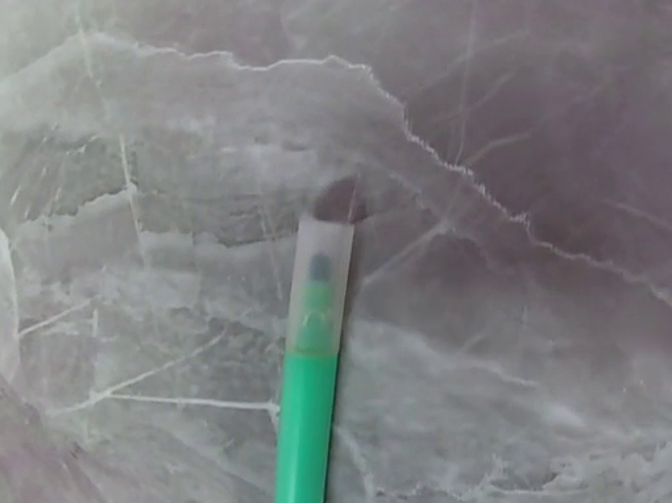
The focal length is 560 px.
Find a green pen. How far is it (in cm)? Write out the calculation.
Pixel: (302, 477)
Endpoints: (279, 416), (331, 421)
Span in pixels = √((331 − 279)² + (421 − 416)²) = 52 px
Physical span ≈ 1.5 cm
Depth = focal length × physical span ÷ span in pixels = 560 × 1.5 ÷ 52 = 16.2 cm
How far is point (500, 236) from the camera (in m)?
0.14
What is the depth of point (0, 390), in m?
0.23
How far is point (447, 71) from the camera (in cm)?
14.2
